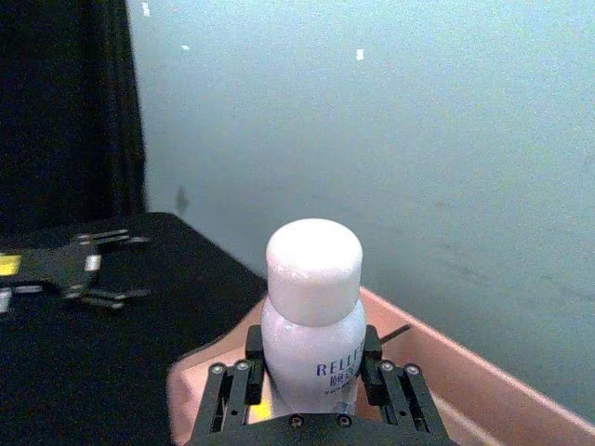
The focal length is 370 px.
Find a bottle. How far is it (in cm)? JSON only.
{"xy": [312, 324], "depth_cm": 11.9}
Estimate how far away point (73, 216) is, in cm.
91.1
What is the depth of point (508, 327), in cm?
34.8
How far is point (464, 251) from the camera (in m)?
0.36
